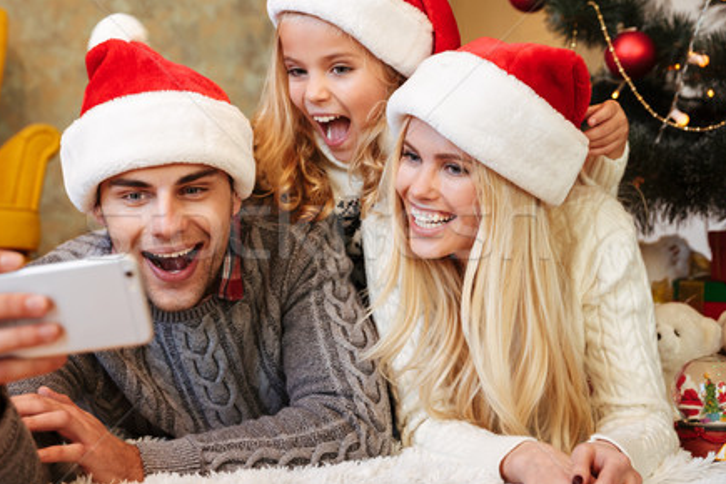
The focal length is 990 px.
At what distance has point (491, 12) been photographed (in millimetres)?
2640

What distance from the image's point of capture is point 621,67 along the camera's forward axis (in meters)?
2.07

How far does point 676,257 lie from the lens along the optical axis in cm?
233

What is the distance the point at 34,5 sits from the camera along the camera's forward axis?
3.15 meters

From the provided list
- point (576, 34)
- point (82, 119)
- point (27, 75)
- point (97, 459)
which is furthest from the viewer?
point (27, 75)

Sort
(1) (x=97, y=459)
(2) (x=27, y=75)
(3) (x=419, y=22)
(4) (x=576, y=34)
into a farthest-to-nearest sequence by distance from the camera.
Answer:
(2) (x=27, y=75)
(4) (x=576, y=34)
(3) (x=419, y=22)
(1) (x=97, y=459)

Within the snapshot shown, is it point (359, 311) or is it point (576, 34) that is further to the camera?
point (576, 34)

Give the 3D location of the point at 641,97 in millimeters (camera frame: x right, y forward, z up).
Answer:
(623, 2237, 323)

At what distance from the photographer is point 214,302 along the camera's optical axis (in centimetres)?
128

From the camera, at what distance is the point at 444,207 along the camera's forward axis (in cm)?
127

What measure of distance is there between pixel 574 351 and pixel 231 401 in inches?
17.7

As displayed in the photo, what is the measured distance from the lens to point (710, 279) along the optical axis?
6.80ft

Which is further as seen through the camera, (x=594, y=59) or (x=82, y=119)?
(x=594, y=59)

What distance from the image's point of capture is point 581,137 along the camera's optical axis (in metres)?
1.31

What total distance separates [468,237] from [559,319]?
0.16 m

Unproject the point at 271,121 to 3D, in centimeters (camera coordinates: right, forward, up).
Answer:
(-15, 164, 20)

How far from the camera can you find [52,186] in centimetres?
322

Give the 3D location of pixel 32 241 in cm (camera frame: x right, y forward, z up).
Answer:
(-84, 247, 0)

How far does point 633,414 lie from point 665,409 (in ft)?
0.17

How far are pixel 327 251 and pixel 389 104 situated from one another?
222 mm

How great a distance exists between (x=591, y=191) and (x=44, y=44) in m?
2.29

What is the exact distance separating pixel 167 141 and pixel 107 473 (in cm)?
39

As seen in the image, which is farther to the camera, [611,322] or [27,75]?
[27,75]
